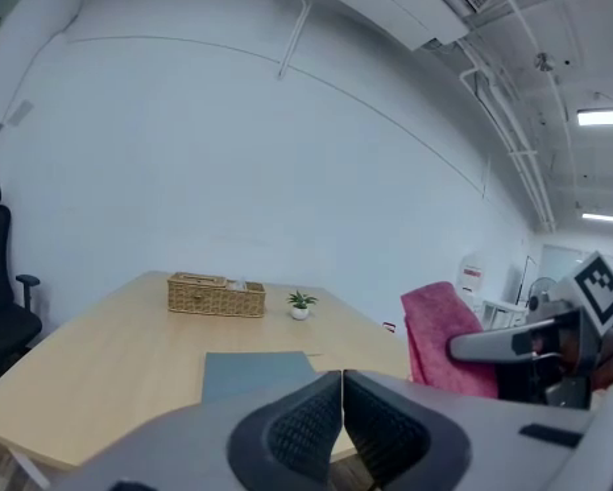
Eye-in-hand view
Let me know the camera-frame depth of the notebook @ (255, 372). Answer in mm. Somewhere near 336 millimeters.
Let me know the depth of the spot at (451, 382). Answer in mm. Somewhere near 123 millimeters.
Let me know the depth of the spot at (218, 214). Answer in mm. Somewhere near 1106 millimeters.
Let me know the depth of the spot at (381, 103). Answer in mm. Somewhere near 1391 millimeters.
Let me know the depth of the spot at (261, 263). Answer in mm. Somewhere near 1194 millimeters.
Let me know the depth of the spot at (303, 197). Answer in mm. Somewhere near 1254 millimeters.
